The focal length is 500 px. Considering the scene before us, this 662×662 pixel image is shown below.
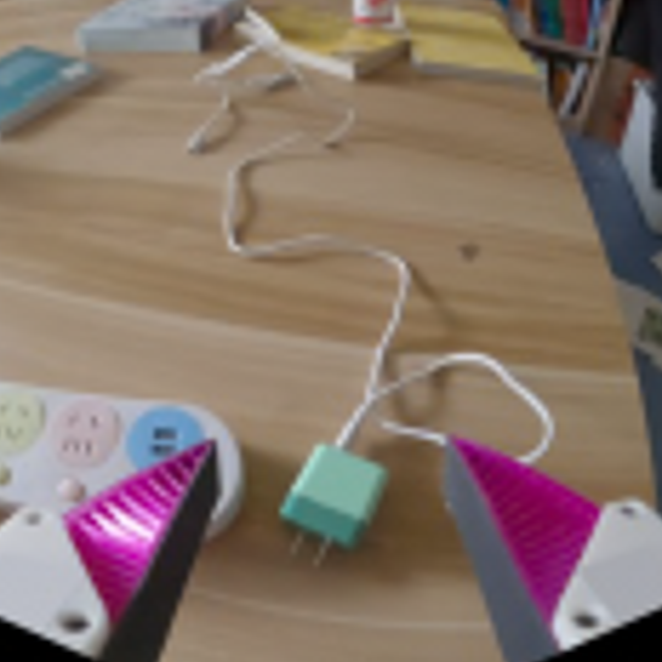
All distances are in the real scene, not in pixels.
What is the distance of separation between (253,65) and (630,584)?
662 millimetres

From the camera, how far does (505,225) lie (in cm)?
40.6

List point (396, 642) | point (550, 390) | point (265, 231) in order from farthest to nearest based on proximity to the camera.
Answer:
point (265, 231)
point (550, 390)
point (396, 642)

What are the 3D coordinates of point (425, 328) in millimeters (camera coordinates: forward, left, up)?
(339, -64, 1)

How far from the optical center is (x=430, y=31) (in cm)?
65.0

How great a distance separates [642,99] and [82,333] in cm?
210.8

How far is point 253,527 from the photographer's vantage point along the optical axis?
0.253 meters

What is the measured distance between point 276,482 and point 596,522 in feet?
0.658

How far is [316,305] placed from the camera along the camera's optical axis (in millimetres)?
347

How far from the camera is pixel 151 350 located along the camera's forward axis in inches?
12.48

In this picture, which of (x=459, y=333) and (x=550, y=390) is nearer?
(x=550, y=390)

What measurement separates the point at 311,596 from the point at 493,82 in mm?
627

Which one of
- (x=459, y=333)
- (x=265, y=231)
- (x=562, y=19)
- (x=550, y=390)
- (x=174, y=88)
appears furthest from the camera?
(x=562, y=19)

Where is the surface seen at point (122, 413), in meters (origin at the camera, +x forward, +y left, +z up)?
(0.254, 0.112, -0.048)

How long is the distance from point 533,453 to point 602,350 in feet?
0.347

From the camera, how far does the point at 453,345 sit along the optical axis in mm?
331

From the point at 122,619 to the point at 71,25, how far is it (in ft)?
3.295

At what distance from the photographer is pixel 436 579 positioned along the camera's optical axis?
0.239 m

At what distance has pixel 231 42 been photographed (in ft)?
2.067

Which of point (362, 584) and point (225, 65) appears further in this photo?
point (225, 65)

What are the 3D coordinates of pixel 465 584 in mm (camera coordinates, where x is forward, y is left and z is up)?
(236, -71, -139)

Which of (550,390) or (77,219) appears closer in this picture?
(550,390)

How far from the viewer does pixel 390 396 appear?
30.7 cm
